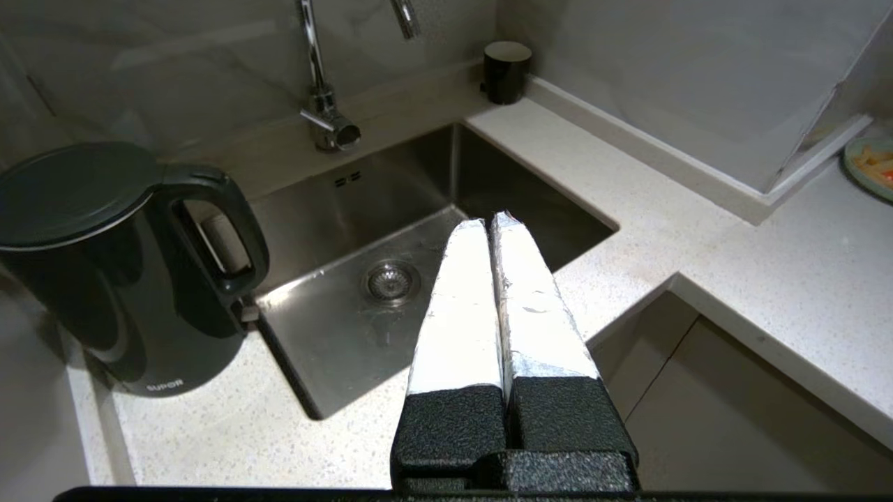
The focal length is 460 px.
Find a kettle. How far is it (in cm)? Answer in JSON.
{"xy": [118, 272], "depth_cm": 36.6}
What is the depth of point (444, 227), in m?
0.988
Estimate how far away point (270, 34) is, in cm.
68.7
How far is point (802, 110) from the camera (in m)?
0.591
